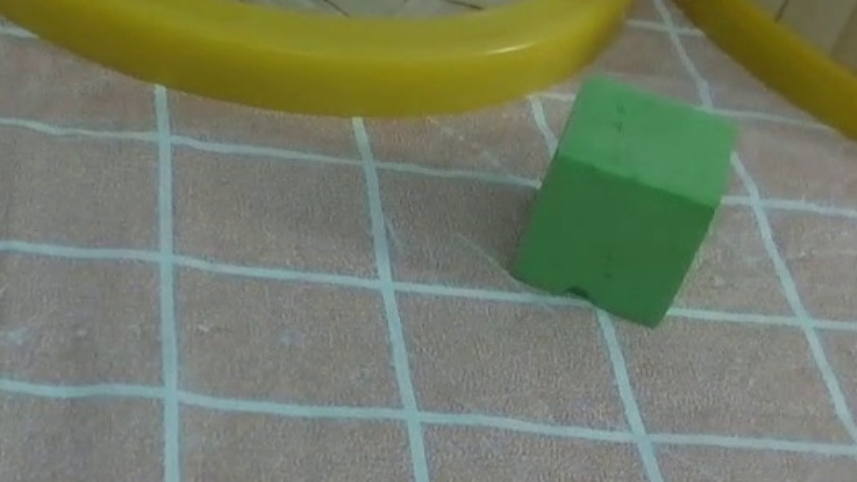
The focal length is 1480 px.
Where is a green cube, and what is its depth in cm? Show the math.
Position in the image: (639, 169)
Opposite edges: (590, 298), (666, 99)
Size in the image = √((666 - 590)² + (298 - 99)²) = 213 px
Physical size ≈ 4.5 cm
Depth = focal length × physical size / size in the image = 1480 × 4.5 / 213 = 31.3 cm
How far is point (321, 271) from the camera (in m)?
0.313
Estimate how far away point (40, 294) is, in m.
0.293
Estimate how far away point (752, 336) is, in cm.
32.3
